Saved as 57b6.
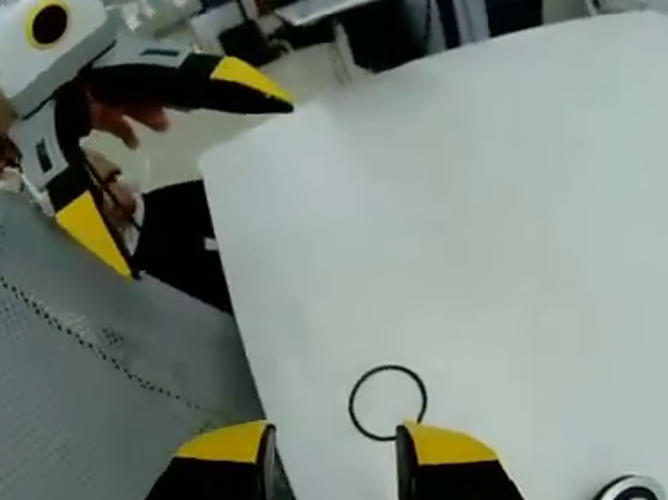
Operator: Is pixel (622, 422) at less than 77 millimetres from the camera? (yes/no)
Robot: No
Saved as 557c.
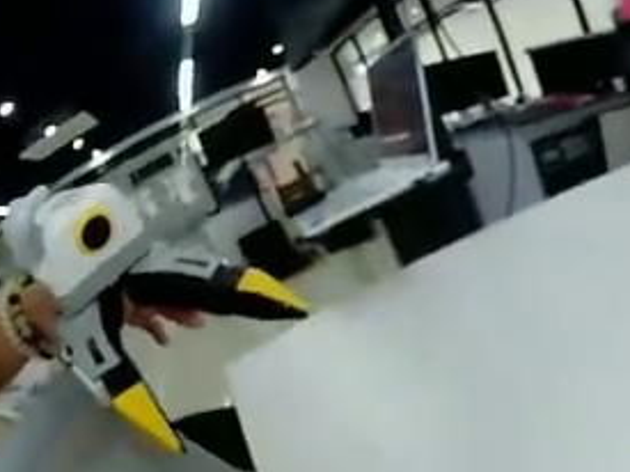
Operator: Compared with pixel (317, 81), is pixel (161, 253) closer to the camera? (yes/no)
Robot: Yes
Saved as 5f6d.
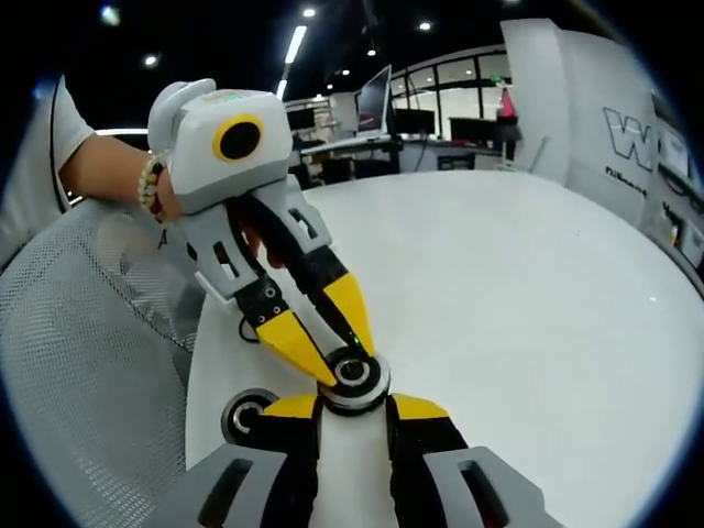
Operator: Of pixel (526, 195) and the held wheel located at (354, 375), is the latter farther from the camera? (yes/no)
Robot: No
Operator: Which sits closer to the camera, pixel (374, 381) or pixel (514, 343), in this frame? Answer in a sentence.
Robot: Comparing how far pixel (374, 381) and pixel (514, 343) are from the camera, the nearer is pixel (374, 381).
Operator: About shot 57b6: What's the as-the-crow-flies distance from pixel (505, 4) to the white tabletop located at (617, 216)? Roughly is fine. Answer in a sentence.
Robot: Pixel (505, 4) and the white tabletop located at (617, 216) sit about 2017 millimetres from each other.
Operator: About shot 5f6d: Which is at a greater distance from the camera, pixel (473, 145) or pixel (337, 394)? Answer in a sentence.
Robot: Between pixel (473, 145) and pixel (337, 394), the one lying at greater depth is pixel (473, 145).
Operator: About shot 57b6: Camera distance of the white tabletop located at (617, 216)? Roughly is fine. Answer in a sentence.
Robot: The depth of the white tabletop located at (617, 216) is 225 millimetres.
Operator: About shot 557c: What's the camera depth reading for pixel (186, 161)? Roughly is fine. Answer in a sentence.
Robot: In camera coordinates, pixel (186, 161) has a depth of 5858 millimetres.
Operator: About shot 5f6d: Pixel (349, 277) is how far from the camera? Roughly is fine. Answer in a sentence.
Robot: Seen from the camera, pixel (349, 277) lies at a depth of 132 millimetres.
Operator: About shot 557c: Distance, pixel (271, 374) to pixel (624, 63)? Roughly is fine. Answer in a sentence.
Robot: The real-world distance between pixel (271, 374) and pixel (624, 63) is approximately 2468 millimetres.
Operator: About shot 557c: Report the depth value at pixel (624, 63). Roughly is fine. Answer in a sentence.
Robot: Pixel (624, 63) has a depth from the camera of 2064 millimetres.
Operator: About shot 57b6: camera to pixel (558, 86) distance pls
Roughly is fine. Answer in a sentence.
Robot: Along the camera's viewing axis, pixel (558, 86) is 369 millimetres out.
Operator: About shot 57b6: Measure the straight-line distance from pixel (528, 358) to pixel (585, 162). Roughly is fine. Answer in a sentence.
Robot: The vector from pixel (528, 358) to pixel (585, 162) has a length of 198 millimetres.
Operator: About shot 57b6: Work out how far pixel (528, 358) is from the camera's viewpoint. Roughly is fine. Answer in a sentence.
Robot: The camera is separated from pixel (528, 358) by 184 millimetres.
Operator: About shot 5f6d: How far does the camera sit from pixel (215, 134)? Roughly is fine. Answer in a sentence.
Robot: The photo places pixel (215, 134) at a depth of 79 millimetres.
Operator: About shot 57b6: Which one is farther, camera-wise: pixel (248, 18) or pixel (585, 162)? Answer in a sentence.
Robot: Of pixel (248, 18) and pixel (585, 162), the camera is farther from pixel (248, 18).
